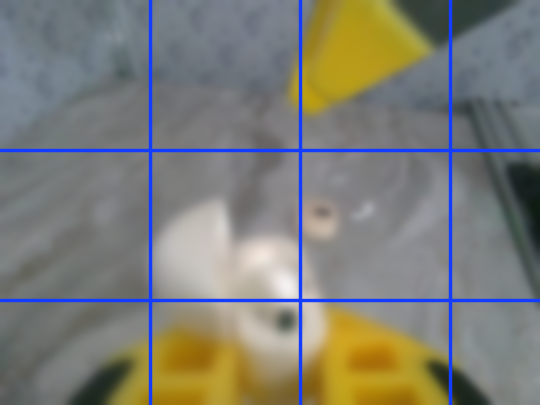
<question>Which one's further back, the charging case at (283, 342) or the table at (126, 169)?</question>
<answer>table</answer>
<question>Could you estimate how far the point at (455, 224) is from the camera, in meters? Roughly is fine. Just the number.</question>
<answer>0.39</answer>
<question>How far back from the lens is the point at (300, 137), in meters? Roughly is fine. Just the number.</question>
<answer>0.52</answer>
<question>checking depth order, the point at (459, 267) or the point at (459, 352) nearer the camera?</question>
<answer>point at (459, 352)</answer>
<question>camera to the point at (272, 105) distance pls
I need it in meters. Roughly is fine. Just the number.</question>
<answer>0.59</answer>
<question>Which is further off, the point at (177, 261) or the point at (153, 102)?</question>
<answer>point at (153, 102)</answer>
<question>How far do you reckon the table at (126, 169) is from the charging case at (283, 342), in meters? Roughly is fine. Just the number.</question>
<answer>0.45</answer>
